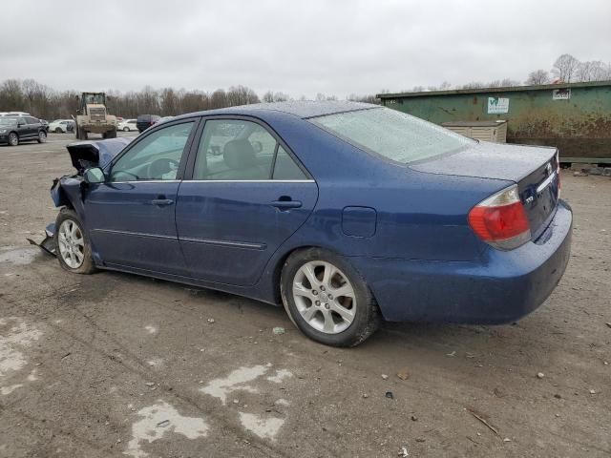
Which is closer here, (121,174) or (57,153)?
(121,174)

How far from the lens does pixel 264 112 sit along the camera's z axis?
3.62 meters

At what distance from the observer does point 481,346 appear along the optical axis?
3350 mm

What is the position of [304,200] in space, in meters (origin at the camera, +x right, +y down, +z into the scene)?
(-0.01, -0.17, 3.20)

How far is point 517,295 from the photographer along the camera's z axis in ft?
8.70

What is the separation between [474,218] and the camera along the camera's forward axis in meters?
2.65

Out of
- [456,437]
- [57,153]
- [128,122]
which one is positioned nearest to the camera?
[456,437]

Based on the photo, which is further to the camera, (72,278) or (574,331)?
(72,278)

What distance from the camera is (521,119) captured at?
39.6 ft

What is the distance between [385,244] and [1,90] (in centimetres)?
7977

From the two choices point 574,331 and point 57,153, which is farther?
point 57,153

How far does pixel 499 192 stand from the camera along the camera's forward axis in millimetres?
2668

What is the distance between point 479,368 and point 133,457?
1.97m

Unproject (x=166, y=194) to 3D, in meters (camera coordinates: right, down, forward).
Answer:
(-1.06, -0.27, 3.96)

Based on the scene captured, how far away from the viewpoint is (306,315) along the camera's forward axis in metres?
3.41

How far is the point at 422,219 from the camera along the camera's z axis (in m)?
2.78

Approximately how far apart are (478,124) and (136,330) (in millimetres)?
9894

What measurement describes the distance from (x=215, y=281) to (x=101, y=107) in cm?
3368

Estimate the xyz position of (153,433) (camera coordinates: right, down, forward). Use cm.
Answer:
(-75, 101, 256)

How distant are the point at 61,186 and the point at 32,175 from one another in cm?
1054

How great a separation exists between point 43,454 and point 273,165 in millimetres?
2050

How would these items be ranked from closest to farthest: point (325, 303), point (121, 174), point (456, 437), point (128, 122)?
1. point (456, 437)
2. point (325, 303)
3. point (121, 174)
4. point (128, 122)

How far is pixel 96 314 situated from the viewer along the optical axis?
408 cm
